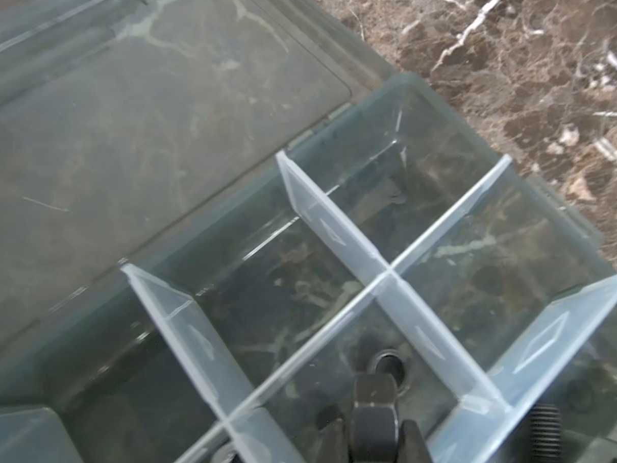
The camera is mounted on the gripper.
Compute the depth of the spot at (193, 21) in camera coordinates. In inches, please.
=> about 10.1 inches
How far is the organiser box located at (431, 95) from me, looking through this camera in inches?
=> about 6.3 inches
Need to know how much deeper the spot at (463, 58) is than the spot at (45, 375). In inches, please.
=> about 2.6 inches
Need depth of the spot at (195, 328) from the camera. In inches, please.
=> about 6.1 inches
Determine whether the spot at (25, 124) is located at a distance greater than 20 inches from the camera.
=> no
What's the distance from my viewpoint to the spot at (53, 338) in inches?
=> about 5.7 inches
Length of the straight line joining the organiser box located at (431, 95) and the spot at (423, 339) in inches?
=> about 4.3 inches
